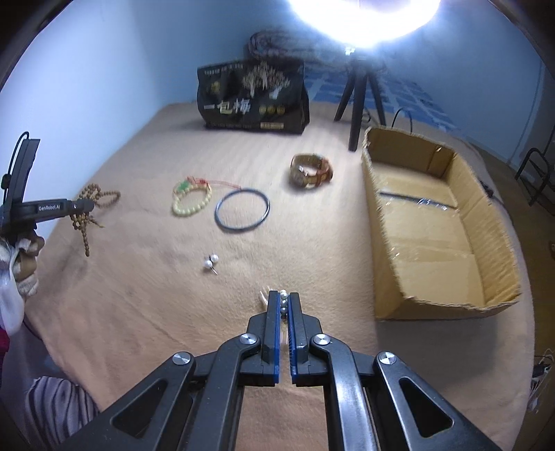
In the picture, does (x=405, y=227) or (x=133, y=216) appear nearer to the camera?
(x=405, y=227)

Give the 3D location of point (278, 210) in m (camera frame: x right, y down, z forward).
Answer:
(-0.002, -0.038, 0.259)

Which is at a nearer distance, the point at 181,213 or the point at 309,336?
the point at 309,336

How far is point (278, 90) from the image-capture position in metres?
0.32

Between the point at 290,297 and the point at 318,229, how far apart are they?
5.26 inches

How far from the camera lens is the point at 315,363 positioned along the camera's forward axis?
67 mm

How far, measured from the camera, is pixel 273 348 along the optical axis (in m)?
0.07

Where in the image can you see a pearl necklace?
(284, 301)

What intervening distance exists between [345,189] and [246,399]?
26.9 centimetres

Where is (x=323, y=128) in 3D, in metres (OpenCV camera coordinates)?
(0.089, -0.230, 0.386)

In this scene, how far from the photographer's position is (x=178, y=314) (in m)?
0.19

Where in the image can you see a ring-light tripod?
(357, 104)

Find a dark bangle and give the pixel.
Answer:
[242,210]

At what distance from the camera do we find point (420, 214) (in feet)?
0.77

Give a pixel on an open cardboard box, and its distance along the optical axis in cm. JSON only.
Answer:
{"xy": [433, 222], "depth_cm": 22.7}

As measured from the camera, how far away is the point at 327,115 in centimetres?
42.7

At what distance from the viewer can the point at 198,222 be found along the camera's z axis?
257mm

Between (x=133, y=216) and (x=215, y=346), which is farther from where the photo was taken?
(x=133, y=216)

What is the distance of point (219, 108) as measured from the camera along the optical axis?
37.5 cm

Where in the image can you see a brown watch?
[310, 170]

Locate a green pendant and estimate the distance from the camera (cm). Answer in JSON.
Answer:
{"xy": [184, 187], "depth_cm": 30.1}

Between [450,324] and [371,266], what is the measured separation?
11.5 cm

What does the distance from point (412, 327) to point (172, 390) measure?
20.4cm
